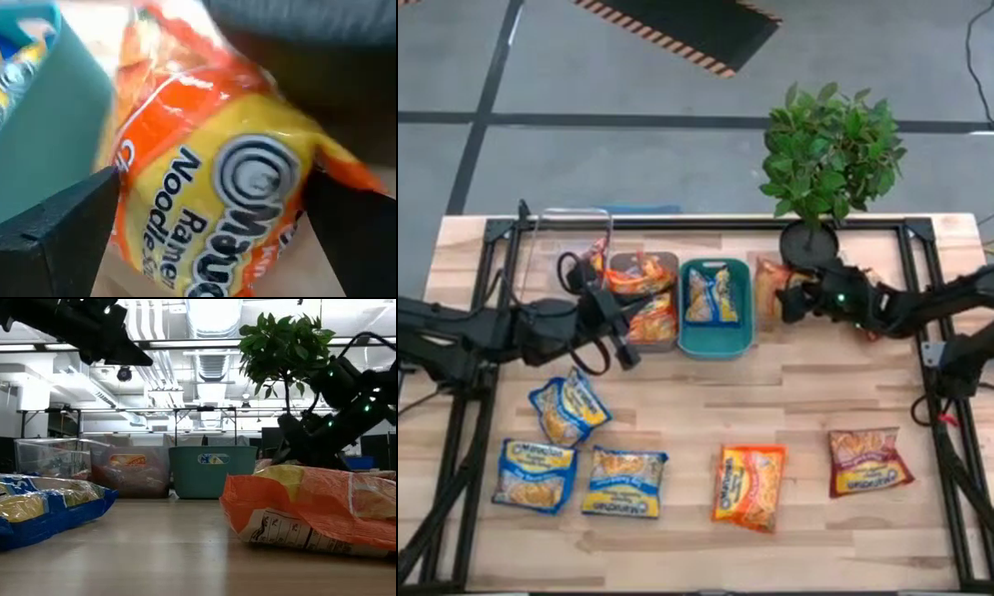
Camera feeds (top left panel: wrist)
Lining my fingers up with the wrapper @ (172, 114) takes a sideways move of 0.016 metres to the left.
